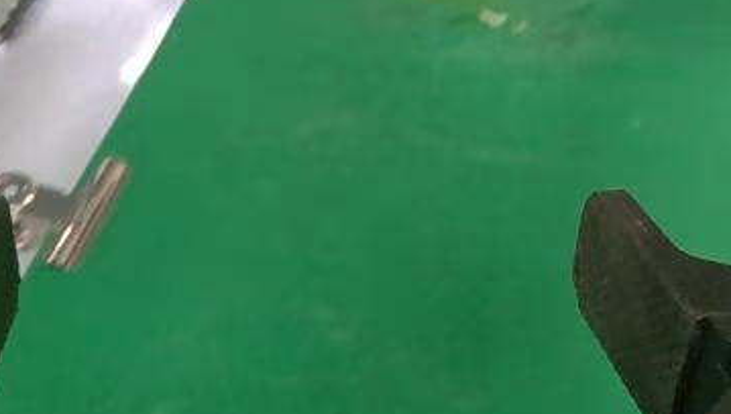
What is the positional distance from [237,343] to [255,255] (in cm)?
5.0

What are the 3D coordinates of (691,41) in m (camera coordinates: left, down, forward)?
(-0.184, -0.096, 0.536)

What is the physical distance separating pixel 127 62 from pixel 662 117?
421mm

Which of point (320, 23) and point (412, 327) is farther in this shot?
point (320, 23)

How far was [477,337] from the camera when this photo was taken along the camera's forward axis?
15.06 inches

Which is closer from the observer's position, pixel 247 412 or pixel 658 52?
pixel 247 412

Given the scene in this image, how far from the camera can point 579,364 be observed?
37.5cm

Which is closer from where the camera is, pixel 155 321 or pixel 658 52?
pixel 155 321

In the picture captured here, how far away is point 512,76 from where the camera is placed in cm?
51.2

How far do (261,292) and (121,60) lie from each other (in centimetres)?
38.5

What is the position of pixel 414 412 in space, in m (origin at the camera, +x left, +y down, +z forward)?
(-0.017, 0.080, 0.355)

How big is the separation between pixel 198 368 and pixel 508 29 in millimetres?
293

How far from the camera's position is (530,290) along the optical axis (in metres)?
0.402

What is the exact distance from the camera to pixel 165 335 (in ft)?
1.235

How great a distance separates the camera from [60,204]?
0.430 meters

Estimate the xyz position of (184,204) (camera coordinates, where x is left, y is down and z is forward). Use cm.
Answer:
(9.1, -0.1, 43.4)

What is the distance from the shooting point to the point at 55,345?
370 mm

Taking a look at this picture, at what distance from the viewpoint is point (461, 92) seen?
50.2 centimetres

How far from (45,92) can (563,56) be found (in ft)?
1.301

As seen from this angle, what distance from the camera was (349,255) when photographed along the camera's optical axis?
0.412 metres

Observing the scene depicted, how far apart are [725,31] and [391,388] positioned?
320 millimetres
